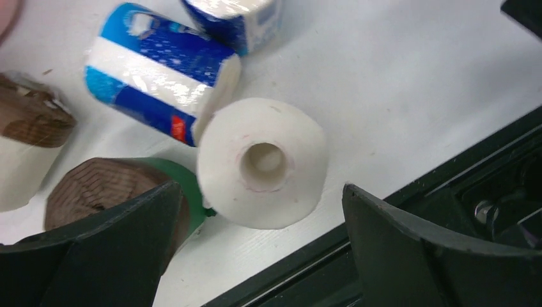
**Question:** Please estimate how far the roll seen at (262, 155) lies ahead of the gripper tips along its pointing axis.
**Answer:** about 7.0cm

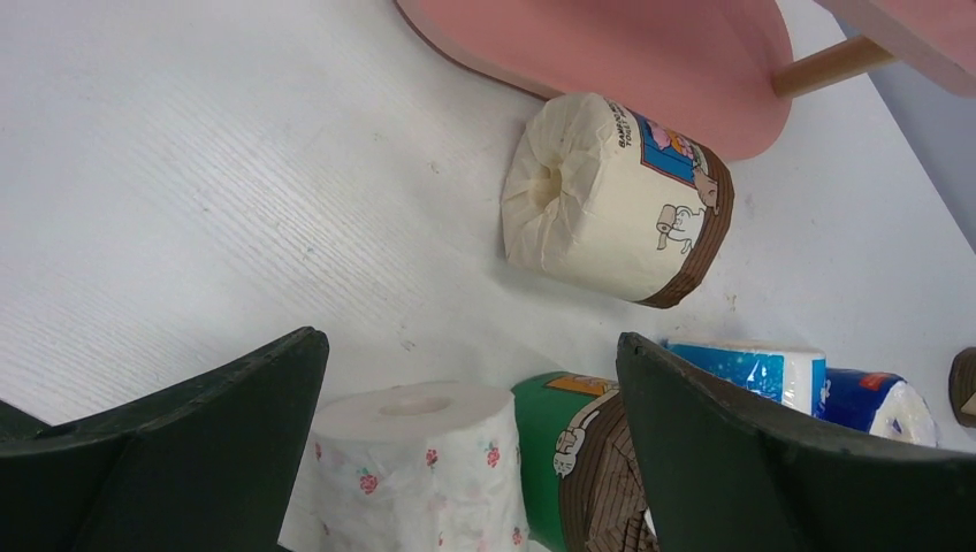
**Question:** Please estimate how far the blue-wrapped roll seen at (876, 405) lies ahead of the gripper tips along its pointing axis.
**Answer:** about 8.4cm

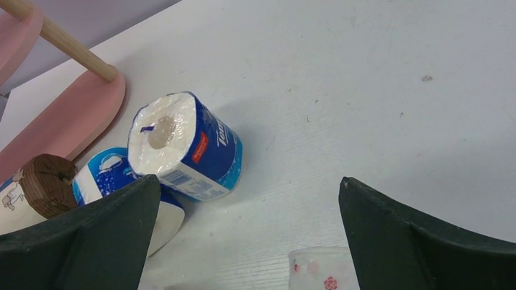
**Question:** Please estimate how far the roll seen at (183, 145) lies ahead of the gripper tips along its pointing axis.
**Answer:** about 12.8cm

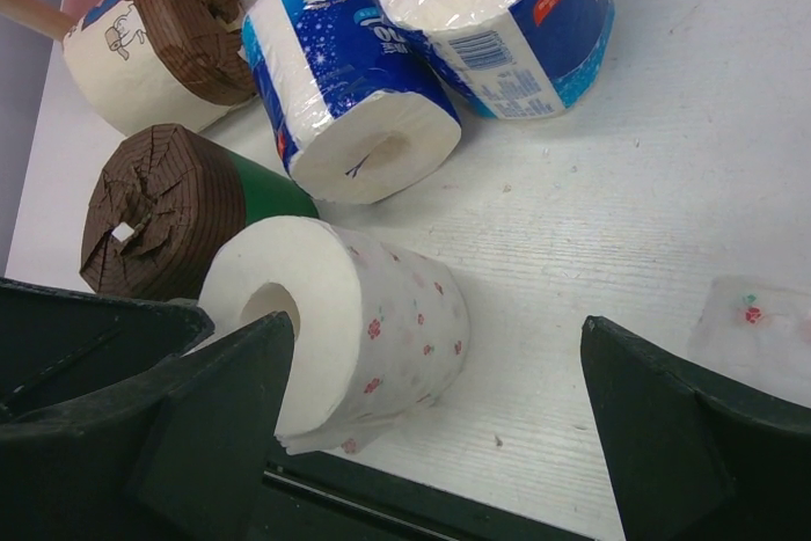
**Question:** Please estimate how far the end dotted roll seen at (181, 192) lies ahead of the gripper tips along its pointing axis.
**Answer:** about 13.3cm

